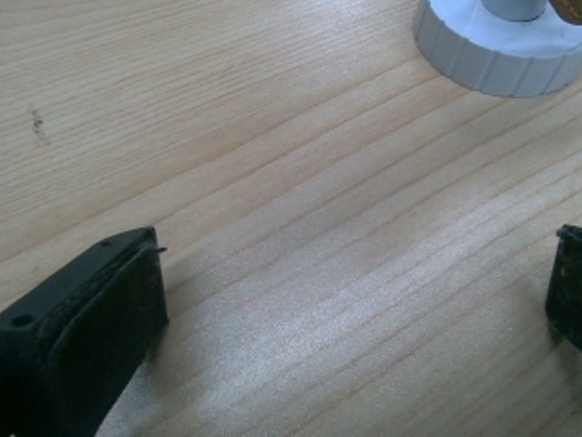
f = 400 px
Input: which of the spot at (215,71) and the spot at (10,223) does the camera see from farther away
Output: the spot at (215,71)
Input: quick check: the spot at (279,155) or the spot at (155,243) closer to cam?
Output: the spot at (155,243)
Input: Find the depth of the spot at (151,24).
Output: about 5.7 inches
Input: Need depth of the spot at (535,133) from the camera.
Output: about 4.5 inches
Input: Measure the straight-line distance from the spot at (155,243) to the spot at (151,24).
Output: about 4.0 inches
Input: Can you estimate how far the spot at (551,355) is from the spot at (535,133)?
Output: about 2.6 inches
